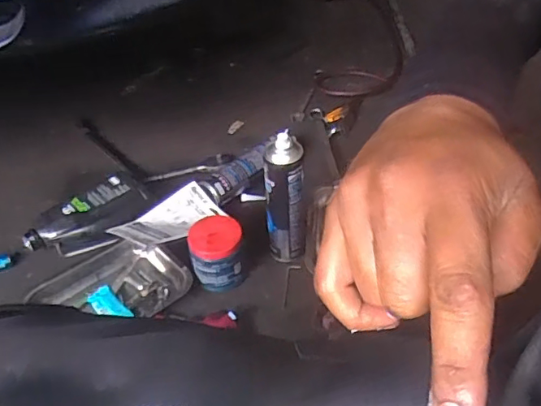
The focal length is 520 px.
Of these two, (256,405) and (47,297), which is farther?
(47,297)

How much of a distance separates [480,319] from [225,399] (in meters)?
0.182

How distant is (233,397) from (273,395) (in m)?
0.025

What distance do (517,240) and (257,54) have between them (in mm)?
1377

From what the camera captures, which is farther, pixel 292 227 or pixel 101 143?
pixel 101 143

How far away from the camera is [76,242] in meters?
0.978

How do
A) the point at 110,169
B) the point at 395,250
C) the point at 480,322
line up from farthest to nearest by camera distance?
the point at 110,169, the point at 395,250, the point at 480,322

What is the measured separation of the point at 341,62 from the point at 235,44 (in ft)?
1.040

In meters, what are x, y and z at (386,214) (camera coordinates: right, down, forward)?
(0.050, 0.005, 0.222)

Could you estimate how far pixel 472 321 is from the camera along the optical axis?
18.4 cm

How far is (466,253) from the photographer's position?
19.3 centimetres

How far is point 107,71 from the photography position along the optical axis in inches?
54.77

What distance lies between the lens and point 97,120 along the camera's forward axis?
131.5cm

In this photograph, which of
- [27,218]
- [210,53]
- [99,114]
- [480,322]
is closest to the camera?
[480,322]

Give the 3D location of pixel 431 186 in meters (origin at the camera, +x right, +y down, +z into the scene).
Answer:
(0.066, -0.007, 0.211)

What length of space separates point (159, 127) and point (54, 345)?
3.511ft

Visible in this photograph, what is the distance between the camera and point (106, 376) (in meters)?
0.308

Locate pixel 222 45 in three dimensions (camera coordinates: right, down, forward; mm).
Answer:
(-140, -461, 1510)

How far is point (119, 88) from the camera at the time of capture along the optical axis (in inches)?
56.22

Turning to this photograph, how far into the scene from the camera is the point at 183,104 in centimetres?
140.3

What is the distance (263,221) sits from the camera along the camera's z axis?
3.240 feet

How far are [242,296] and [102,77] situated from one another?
2.655 feet

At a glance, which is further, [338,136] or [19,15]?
[338,136]
